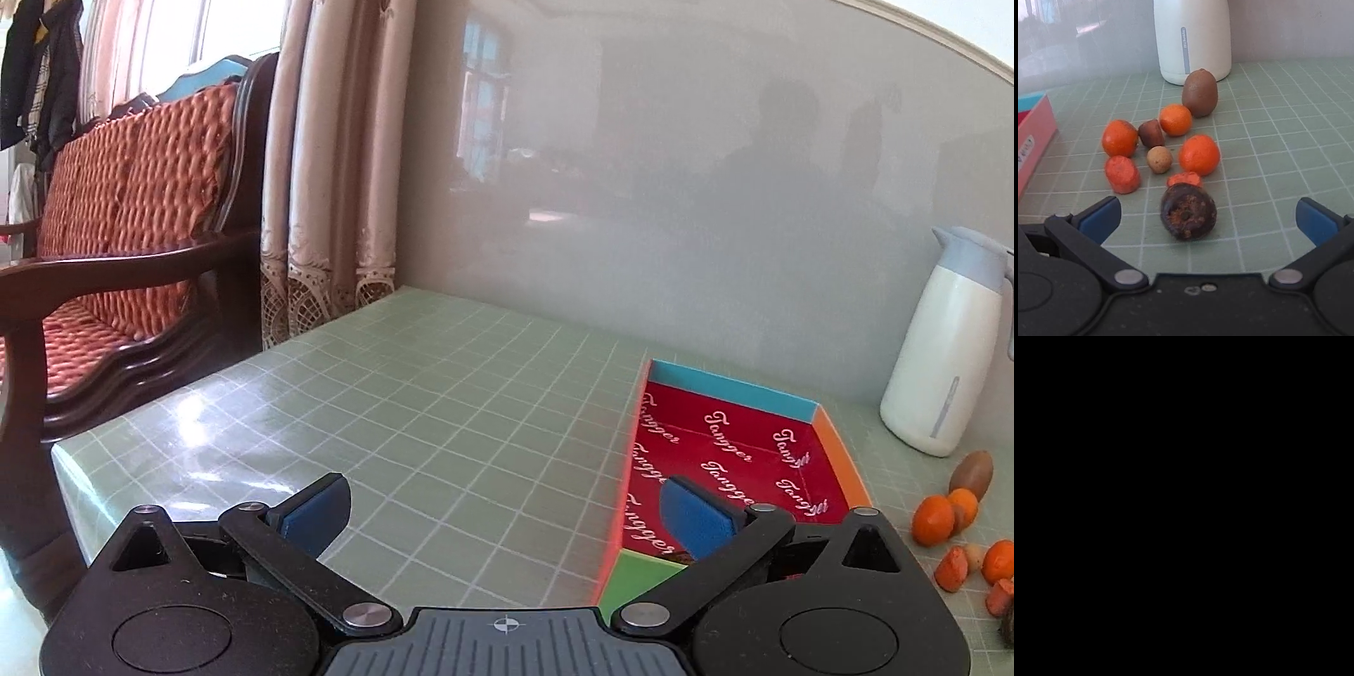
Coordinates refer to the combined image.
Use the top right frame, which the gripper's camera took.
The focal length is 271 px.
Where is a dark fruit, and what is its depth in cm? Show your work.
Pixel: (1188, 217)
Edges: (1188, 183), (1188, 241)
Size in the image = 241 − 183 = 58 px
Actual size ≈ 4.3 cm
Distance from the camera = focal length × actual size ÷ size in the image = 271 × 4.3 ÷ 58 = 20.1 cm
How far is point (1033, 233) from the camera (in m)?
0.072
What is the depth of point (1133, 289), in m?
0.051
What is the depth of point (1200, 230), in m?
0.187
